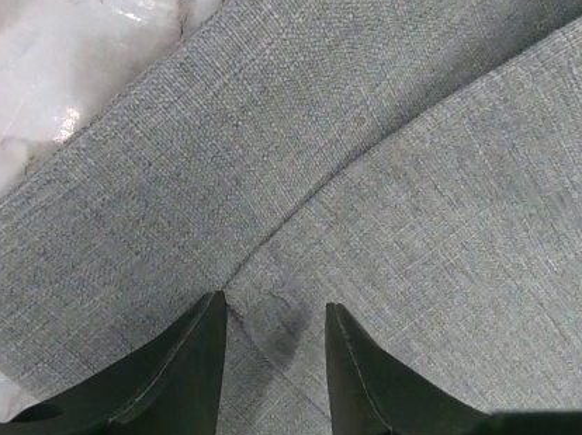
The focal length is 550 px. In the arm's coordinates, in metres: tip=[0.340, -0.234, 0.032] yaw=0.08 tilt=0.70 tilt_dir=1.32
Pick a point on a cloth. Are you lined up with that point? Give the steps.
Cloth: at (454, 126)
Spot straight below the gripper: (261, 301)
Gap right in the picture ≈ 0.057 m
Gap up in the picture ≈ 0.050 m
Picture right, in the arm's axes = (cos(yaw), sin(yaw)) = (cos(0.08), sin(0.08)) = (0.997, 0.080)
Picture up, in the arm's axes = (-sin(yaw), cos(yaw)) = (-0.080, 0.997)
Move = gap right × picture right + gap up × picture up = 0.057 × (0.997, 0.080) + 0.050 × (-0.080, 0.997) = (0.053, 0.054) m
Goal = tip + move = (0.340, -0.234) + (0.053, 0.054) = (0.393, -0.180) m
Distance to move = √(0.053² + 0.054²) = 0.076 m
Lined up (within 0.02 m)? 0.076 ≥ 0.02, so no
